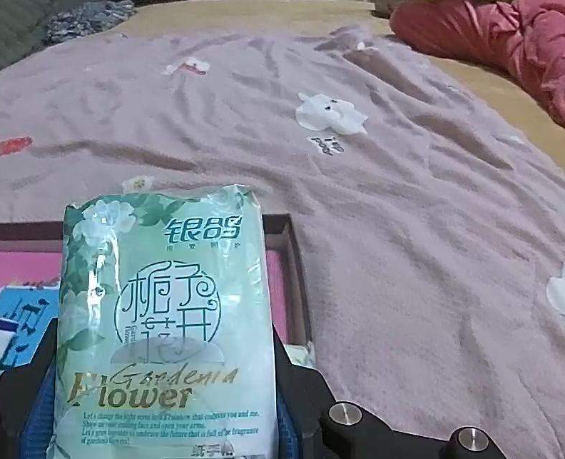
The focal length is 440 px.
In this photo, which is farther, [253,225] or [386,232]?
[386,232]

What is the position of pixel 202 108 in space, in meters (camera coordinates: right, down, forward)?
(-0.104, -0.164, 0.574)

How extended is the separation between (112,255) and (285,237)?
0.253 metres

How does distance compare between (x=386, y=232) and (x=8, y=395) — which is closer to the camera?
(x=8, y=395)

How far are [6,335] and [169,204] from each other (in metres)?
0.214

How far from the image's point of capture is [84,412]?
79 mm

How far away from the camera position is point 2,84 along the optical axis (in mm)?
682

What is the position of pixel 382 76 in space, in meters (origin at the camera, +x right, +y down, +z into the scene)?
(0.169, -0.238, 0.665)

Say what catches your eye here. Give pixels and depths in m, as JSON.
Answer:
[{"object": "mint green tissue pack", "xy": [166, 347], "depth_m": 0.089}]

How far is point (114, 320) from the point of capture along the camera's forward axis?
0.295 ft

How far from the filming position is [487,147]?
1.584ft

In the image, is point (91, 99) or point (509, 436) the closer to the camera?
point (509, 436)

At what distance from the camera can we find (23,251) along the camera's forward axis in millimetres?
341

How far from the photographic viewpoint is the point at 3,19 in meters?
0.931

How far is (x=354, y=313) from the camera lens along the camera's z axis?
11.64 inches

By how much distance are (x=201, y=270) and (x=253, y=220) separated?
0.018 m

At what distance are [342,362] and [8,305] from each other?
0.246m

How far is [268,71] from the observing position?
694mm
